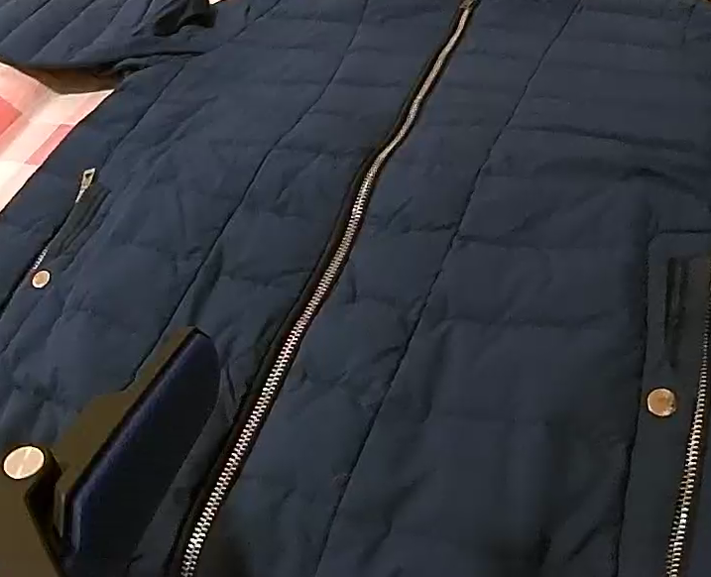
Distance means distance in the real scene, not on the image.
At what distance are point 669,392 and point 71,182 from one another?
36.5cm

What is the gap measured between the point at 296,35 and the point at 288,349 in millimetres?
322

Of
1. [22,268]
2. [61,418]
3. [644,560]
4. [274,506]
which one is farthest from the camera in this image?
[22,268]

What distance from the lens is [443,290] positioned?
0.270 metres

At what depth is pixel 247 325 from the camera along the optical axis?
27.4 centimetres

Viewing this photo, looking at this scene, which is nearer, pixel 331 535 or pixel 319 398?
pixel 331 535

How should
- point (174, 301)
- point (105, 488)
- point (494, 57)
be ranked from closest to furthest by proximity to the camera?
1. point (105, 488)
2. point (174, 301)
3. point (494, 57)

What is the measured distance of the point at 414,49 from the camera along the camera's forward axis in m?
0.441

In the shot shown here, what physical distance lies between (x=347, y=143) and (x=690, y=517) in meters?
0.273

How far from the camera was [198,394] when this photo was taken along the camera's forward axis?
0.112 meters

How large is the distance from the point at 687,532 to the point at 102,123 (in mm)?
433

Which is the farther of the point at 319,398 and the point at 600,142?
the point at 600,142

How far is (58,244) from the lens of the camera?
33.7 centimetres

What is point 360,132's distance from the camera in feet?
1.202

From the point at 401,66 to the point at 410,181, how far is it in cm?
14.2

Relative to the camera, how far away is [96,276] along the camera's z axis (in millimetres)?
306

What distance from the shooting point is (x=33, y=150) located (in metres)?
0.454

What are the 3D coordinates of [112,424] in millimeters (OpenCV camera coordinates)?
(-38, 22, 89)

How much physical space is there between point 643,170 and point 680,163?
24mm

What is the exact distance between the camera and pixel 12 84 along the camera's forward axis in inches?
19.17

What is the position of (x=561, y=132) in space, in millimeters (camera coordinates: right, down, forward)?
(120, -90, 335)

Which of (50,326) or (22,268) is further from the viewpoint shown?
(22,268)

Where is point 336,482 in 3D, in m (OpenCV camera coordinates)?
(-0.009, 0.072, 0.219)
